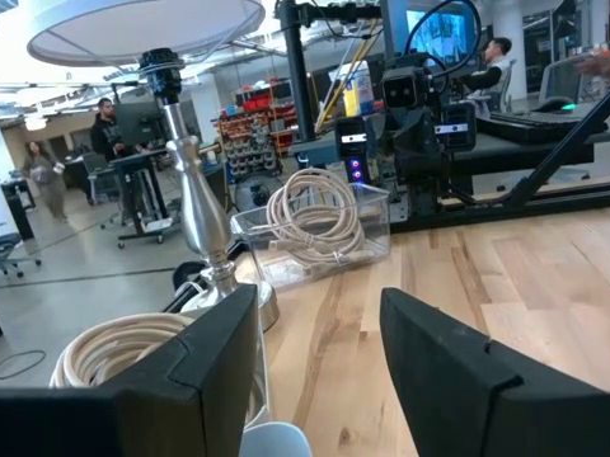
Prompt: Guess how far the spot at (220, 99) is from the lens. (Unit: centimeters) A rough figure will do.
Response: About 393 centimeters from the camera.

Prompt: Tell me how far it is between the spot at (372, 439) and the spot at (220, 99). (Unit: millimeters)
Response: Around 3990 millimeters, point to point.

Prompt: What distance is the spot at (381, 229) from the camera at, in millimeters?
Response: Estimated at 590 millimeters.

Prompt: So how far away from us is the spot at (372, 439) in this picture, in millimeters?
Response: Somewhere near 283 millimeters.

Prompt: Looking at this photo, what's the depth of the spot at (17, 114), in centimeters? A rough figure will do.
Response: Depth: 425 centimeters.

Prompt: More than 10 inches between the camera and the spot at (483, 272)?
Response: yes

